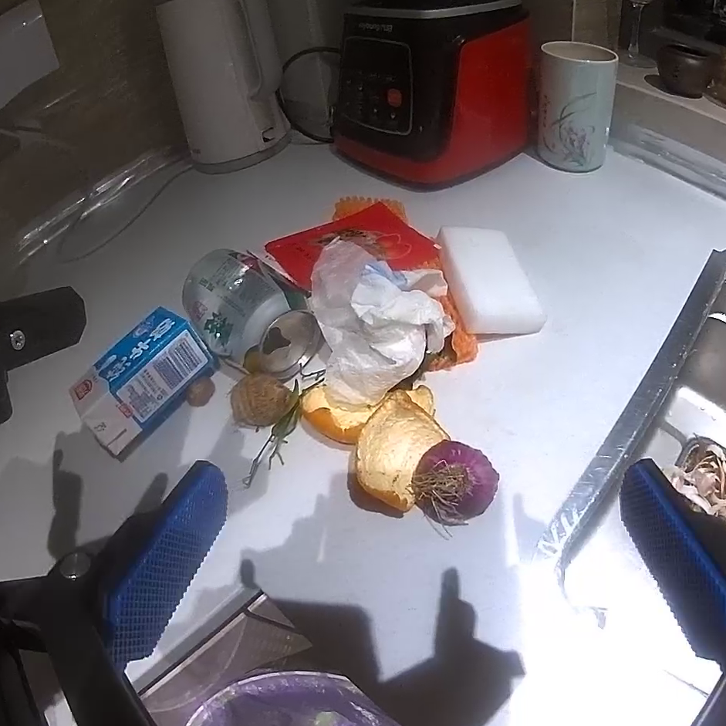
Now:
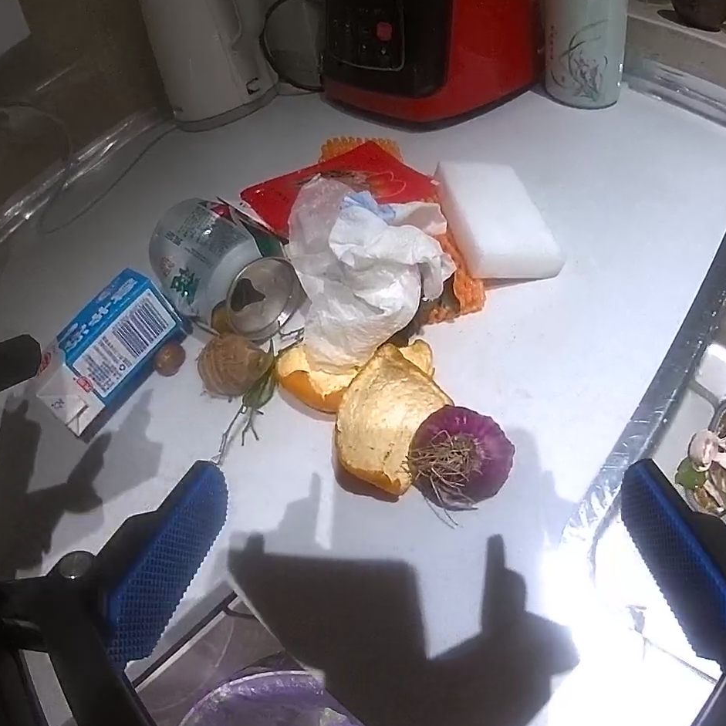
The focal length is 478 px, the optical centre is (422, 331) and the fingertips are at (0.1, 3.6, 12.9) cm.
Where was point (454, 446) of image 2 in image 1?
[451, 473]
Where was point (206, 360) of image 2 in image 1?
[238, 395]
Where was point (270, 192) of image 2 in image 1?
[292, 247]
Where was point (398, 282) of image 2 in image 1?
[407, 338]
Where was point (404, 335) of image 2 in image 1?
[410, 381]
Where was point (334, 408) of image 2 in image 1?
[352, 440]
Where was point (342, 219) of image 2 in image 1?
[363, 284]
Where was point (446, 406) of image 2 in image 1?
[444, 440]
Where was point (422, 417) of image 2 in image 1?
[424, 449]
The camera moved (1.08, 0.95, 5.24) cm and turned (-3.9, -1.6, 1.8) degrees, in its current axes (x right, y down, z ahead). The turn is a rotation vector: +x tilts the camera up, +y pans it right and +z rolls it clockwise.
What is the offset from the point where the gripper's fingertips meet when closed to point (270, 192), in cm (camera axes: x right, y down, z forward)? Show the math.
In image 1: (292, 247)
Lens distortion: too large to triangulate
Depth ≈ 31.2 cm
Right of the camera ≈ -10.6 cm
Down from the camera ≈ -9.7 cm
From the fingertips = (right, down, depth) - fingertips = (-10.6, -9.7, 31.2) - (0.1, 3.6, 12.9) = (-10.7, -13.3, 18.3) cm
Between the fingers? no
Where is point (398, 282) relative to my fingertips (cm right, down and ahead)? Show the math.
In image 1: (407, 338)
Lens distortion: small
With the camera's turn undone = (407, 338) rotated by (3.9, 1.6, -1.8) degrees = (420, 306)
Disparity in y = 306 - 282 = 24 px
Pixels from centre = 306 - 331 = -25 px
Depth = (focal length × move down - pixels from centre × move ahead) / disparity = (478 × 0.95 - (-25) × 5.24) / 24 = (454.1 - (-131)) / 24 = 585.1 / 24 = 24.4 cm
Right of the camera = (x - centre x) × depth / focal length = (398 - 422) × 24.4 / 478 = -1.2 cm
Down from the camera = (y - centre y) × depth / focal length = (282 - 331) × 24.4 / 478 = -2.5 cm
From the fingertips = (right, down, depth) - fingertips = (-1.2, -2.5, 24.4) - (0.1, 3.6, 12.9) = (-1.3, -6.1, 11.5) cm
Between the fingers? no
